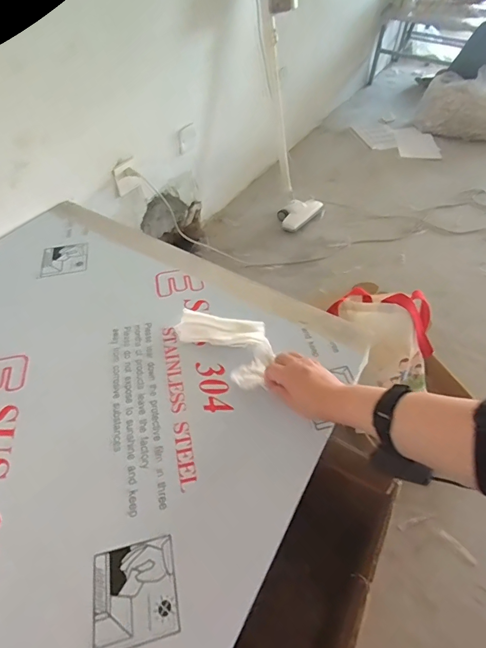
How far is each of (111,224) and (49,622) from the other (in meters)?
0.70

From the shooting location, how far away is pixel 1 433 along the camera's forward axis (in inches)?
23.36

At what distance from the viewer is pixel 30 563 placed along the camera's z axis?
50.2cm

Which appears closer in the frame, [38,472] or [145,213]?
[38,472]

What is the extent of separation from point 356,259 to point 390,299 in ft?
1.82

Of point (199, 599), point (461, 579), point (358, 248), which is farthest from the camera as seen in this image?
point (358, 248)

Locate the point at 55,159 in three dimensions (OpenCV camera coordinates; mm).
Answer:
(-447, -394, 919)

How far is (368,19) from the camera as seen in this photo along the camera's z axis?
217.0 cm

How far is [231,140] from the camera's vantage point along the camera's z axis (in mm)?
1426

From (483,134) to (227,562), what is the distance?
7.233 ft

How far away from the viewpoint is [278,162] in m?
1.51

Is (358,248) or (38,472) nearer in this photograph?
(38,472)

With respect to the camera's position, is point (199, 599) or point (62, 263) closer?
point (199, 599)

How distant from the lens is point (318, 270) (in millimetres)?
1440

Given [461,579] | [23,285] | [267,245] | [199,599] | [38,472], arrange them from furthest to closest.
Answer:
1. [267,245]
2. [461,579]
3. [23,285]
4. [38,472]
5. [199,599]

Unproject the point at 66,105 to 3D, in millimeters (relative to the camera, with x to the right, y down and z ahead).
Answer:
(-426, -531, 918)

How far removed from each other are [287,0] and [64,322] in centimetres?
111.2

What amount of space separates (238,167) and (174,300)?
3.035 ft

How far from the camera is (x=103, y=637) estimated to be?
46.7cm

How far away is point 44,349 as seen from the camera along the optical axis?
683mm

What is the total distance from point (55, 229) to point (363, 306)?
73.2 cm

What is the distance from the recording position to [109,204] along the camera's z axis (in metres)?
1.08

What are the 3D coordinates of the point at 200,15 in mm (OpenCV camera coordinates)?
(-127, -931, 1122)
